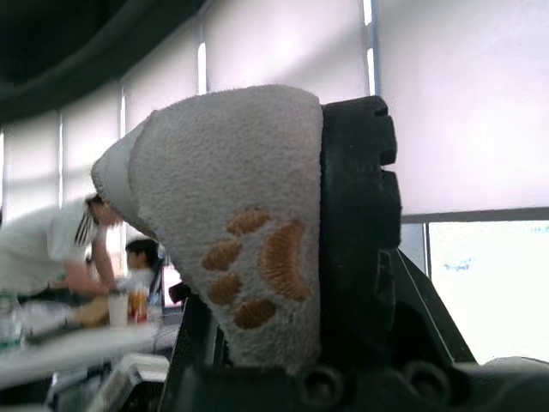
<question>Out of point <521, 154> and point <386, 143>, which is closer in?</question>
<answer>Point <386, 143></answer>
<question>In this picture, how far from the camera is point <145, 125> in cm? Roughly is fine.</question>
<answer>7 cm</answer>
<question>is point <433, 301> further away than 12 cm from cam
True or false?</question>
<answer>False</answer>
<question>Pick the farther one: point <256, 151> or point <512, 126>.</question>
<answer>Point <512, 126></answer>
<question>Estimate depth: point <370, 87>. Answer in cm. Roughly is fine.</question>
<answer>118 cm</answer>
